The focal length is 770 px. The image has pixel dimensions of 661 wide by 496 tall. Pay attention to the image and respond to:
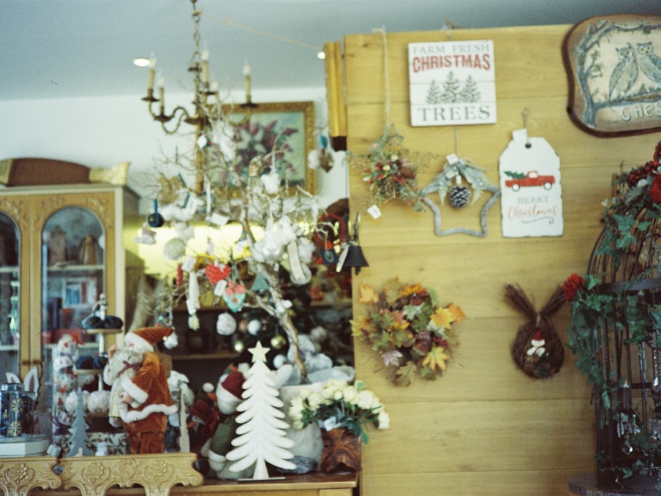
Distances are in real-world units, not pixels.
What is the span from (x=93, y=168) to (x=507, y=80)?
321cm

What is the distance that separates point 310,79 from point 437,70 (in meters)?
2.19

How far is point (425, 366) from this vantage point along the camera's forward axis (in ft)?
9.73

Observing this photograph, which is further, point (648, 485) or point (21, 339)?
point (21, 339)

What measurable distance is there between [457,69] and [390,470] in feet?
5.30

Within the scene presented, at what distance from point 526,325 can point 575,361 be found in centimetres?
23

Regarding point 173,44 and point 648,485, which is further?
point 173,44

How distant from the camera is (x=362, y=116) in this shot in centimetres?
312

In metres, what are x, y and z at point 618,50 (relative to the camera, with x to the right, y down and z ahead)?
(1.16, -0.79, 3.07)

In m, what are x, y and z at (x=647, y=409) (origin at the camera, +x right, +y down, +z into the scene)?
(1.23, 0.63, 2.96)

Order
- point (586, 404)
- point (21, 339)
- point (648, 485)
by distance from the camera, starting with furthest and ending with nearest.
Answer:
point (21, 339) > point (586, 404) > point (648, 485)

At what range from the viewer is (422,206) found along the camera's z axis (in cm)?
302

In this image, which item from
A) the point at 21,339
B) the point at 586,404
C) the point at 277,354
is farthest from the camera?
the point at 21,339

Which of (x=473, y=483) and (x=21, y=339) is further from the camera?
(x=21, y=339)

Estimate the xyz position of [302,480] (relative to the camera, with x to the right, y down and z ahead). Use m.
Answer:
(-0.10, 0.83, 2.76)

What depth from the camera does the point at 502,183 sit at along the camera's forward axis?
3047 millimetres

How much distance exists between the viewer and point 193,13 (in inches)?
147

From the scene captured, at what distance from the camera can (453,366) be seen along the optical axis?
301cm

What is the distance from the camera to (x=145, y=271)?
533 centimetres

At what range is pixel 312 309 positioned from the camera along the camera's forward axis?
5.07 m

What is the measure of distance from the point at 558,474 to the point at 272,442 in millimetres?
1106

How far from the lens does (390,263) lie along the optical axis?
10.0 ft

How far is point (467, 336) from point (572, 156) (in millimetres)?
834
